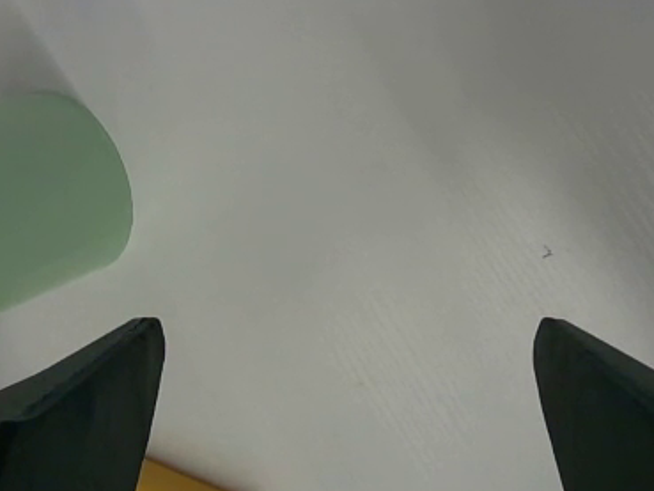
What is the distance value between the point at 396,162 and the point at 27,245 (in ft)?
0.581

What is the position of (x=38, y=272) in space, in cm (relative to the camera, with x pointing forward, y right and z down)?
(34.1, -14.0, 1.3)

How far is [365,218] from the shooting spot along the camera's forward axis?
0.993 ft

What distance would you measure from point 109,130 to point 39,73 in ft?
0.180

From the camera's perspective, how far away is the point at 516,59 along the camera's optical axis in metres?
0.245

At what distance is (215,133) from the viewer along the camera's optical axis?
0.331 meters

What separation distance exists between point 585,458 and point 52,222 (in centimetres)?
28.7

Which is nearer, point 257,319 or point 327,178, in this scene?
point 327,178

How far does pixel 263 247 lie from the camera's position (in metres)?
0.339

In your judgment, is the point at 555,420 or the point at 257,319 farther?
the point at 257,319

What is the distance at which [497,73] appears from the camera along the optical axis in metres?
0.251

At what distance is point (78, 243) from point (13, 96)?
0.090 metres

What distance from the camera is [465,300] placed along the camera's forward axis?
0.291 metres

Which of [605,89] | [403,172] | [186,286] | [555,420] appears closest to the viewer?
[555,420]

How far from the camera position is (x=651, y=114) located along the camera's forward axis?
228 mm

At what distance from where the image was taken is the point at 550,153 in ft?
0.823

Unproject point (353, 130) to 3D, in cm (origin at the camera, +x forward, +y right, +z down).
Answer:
(29.1, 1.1, -4.8)

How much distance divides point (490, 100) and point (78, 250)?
0.728 ft

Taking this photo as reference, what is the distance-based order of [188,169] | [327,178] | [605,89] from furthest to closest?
[188,169]
[327,178]
[605,89]

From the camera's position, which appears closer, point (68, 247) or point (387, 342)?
point (387, 342)

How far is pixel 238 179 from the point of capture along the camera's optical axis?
1.093 feet

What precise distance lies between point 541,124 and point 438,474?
17.5 centimetres

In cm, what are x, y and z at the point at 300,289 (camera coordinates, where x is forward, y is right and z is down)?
(33.7, -1.2, 2.1)
